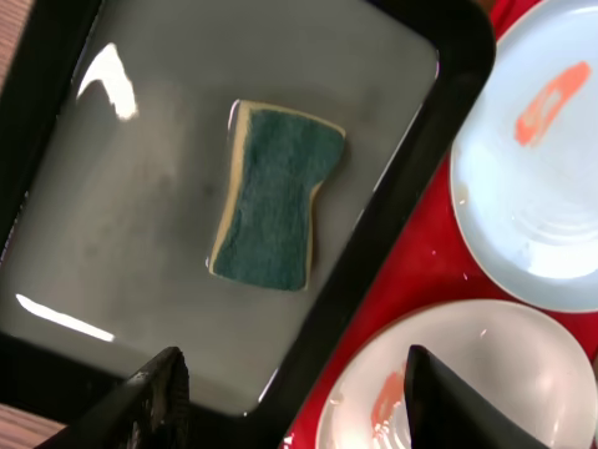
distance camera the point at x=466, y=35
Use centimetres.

approximately 19 centimetres

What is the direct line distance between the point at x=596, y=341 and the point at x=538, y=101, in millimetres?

approximately 167 millimetres

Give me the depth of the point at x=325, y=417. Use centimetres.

approximately 25 centimetres

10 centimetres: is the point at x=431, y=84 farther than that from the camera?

yes

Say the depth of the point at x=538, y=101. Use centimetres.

approximately 23 centimetres

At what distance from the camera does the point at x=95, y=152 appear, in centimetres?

approximately 21 centimetres

